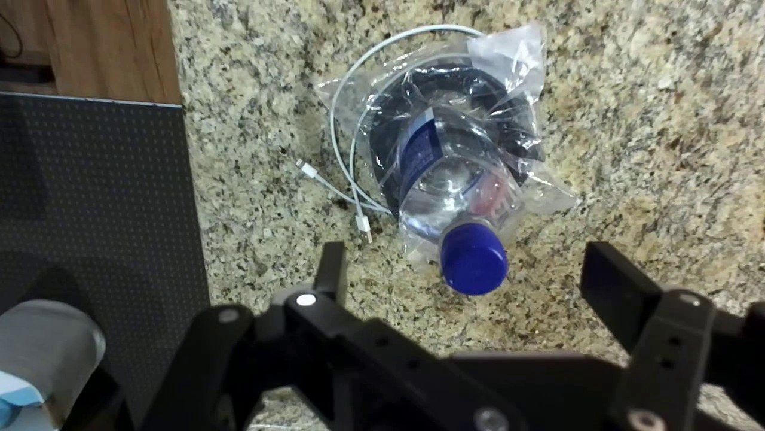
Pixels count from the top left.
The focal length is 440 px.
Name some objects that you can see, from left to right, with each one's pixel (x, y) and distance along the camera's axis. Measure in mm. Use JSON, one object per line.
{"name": "black dotted mat", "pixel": [98, 214], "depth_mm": 1368}
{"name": "black round object", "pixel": [408, 96], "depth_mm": 312}
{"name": "clear plastic water bottle", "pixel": [458, 199], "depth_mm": 245}
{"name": "clear plastic bag", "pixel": [489, 88], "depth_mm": 310}

